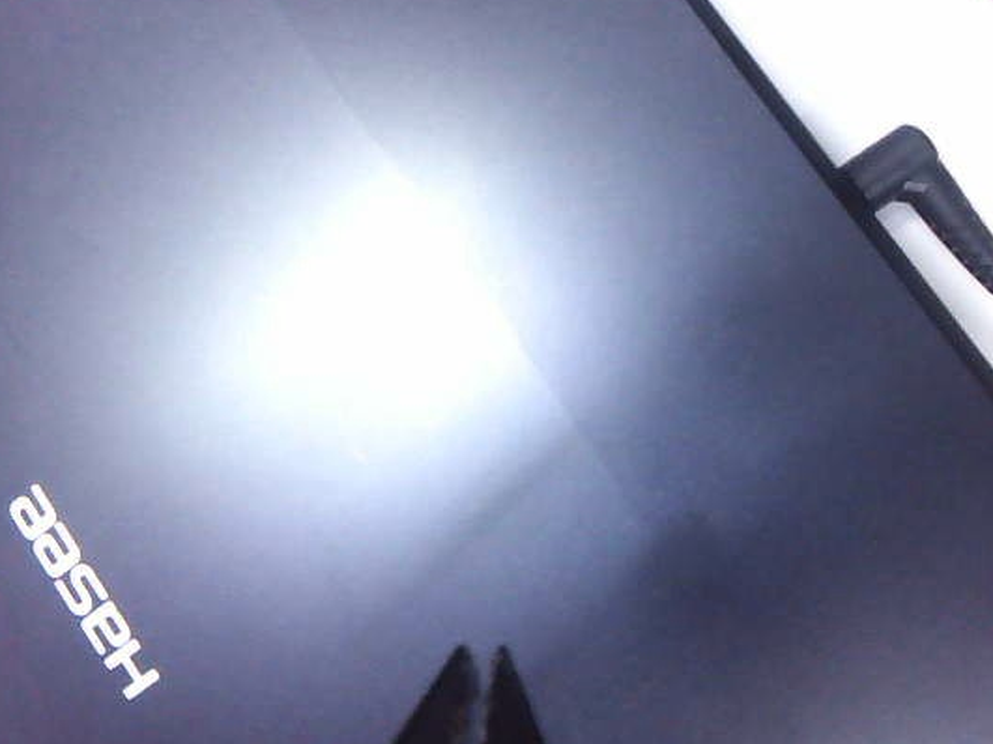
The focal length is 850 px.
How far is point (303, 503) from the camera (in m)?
0.168
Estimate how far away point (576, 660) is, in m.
0.158
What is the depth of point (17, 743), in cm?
18.3
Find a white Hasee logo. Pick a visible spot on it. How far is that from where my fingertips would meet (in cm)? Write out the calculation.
Where the fingertips would meet: pixel (479, 658), depth ≈ 9.6 cm
White Hasee logo: pixel (81, 587), depth ≈ 17.8 cm
Forward = object depth - fingertip depth = 17.8 - 9.6 = 8.2 cm
Right of the fingertips ≈ -9.1 cm
Down from the fingertips ≈ 1.7 cm
Total distance = sqrt(forward^2 + right^2 + down^2) = sqrt(8.2^2 + (-9.1)^2 + 1.7^2) = 12.4 cm
